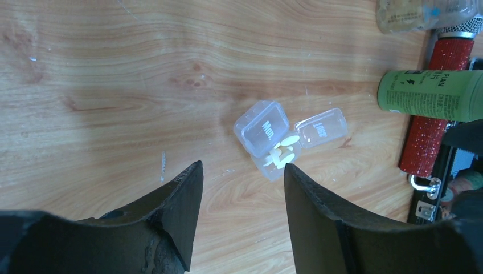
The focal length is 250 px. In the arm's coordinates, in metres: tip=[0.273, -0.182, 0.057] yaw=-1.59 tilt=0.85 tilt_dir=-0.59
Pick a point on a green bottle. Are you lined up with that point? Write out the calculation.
Green bottle: at (439, 94)
Spot straight below the gripper: (210, 150)
Gap right in the image ≈ 0.218 m
Gap up in the image ≈ 0.044 m
Image right, in the arm's axes = (cos(yaw), sin(yaw)) = (cos(-1.59), sin(-1.59)) = (-0.019, -1.000)
Image up, in the arm's axes = (-sin(yaw), cos(yaw)) = (1.000, -0.019)
Move = gap right * image right + gap up * image up = 0.218 * (-0.019, -1.000) + 0.044 * (1.000, -0.019) = (0.040, -0.219) m
New position = tip + move = (0.273, -0.182) + (0.040, -0.219) = (0.313, -0.401) m
Distance to move = sqrt(0.040^2 + (-0.219)^2) = 0.223 m
Lined up (within 0.02 m)? 0.223 >= 0.02, so no
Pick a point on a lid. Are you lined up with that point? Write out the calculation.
Lid: at (320, 128)
Spot straight below the gripper: (210, 150)
Gap right in the image ≈ 0.083 m
Gap up in the image ≈ 0.016 m
Image right, in the arm's axes = (cos(yaw), sin(yaw)) = (cos(-1.59), sin(-1.59)) = (-0.019, -1.000)
Image up, in the arm's axes = (-sin(yaw), cos(yaw)) = (1.000, -0.019)
Move = gap right * image right + gap up * image up = 0.083 * (-0.019, -1.000) + 0.016 * (1.000, -0.019) = (0.014, -0.083) m
New position = tip + move = (0.273, -0.182) + (0.014, -0.083) = (0.287, -0.265) m
Distance to move = sqrt(0.014^2 + (-0.083)^2) = 0.084 m
Lined up (within 0.02 m)? 0.084 >= 0.02, so no
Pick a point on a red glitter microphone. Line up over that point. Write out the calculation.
Red glitter microphone: at (453, 47)
Spot straight below the gripper: (210, 150)
Gap right in the image ≈ 0.317 m
Gap up in the image ≈ 0.101 m
Image right, in the arm's axes = (cos(yaw), sin(yaw)) = (cos(-1.59), sin(-1.59)) = (-0.019, -1.000)
Image up, in the arm's axes = (-sin(yaw), cos(yaw)) = (1.000, -0.019)
Move = gap right * image right + gap up * image up = 0.317 * (-0.019, -1.000) + 0.101 * (1.000, -0.019) = (0.095, -0.319) m
New position = tip + move = (0.273, -0.182) + (0.095, -0.319) = (0.368, -0.501) m
Distance to move = sqrt(0.095^2 + (-0.319)^2) = 0.333 m
Already lined up (within 0.02 m)? 0.333 >= 0.02, so no
